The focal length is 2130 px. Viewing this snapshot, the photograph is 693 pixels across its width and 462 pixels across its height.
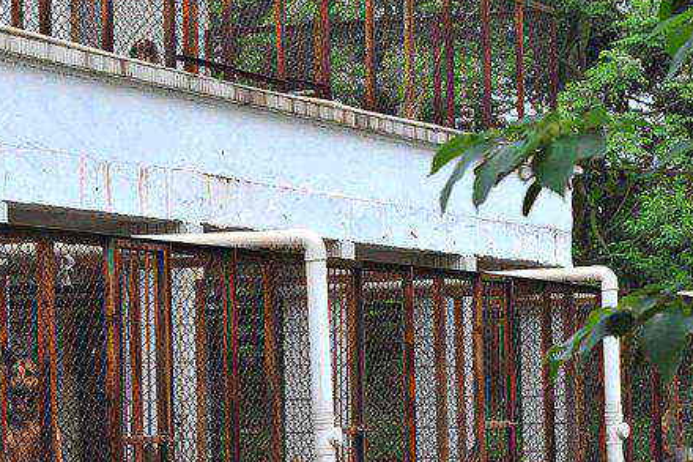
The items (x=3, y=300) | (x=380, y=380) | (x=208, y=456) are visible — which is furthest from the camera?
(x=380, y=380)

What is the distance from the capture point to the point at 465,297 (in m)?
18.2

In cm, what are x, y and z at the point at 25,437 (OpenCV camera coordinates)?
(-184, 119, 1214)

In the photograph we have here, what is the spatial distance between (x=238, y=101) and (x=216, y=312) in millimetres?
6486

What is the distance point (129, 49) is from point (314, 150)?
2440 mm

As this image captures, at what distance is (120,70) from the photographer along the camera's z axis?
1853cm

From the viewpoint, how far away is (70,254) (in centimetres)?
1288

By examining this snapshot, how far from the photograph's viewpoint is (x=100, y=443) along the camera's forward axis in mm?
12476

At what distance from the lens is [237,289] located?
46.3 feet

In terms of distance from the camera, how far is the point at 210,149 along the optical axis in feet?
65.4

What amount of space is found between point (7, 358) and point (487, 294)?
7.59 meters

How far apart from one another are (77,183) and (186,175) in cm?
167

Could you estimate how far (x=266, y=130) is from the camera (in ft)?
68.3

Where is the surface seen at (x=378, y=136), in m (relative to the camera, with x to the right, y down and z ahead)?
(0.34, -1.01, 22.74)

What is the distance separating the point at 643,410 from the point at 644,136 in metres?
5.39

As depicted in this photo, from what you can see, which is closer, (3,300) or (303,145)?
(3,300)

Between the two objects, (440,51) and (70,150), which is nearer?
(70,150)

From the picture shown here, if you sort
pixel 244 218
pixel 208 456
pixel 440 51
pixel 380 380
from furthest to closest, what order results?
1. pixel 440 51
2. pixel 244 218
3. pixel 380 380
4. pixel 208 456

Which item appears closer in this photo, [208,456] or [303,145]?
[208,456]

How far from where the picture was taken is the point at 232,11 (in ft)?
65.9

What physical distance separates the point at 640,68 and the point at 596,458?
32.0 ft

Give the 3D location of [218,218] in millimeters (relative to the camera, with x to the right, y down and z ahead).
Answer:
(-1204, -119, 19937)

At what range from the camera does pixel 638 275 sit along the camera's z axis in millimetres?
30969
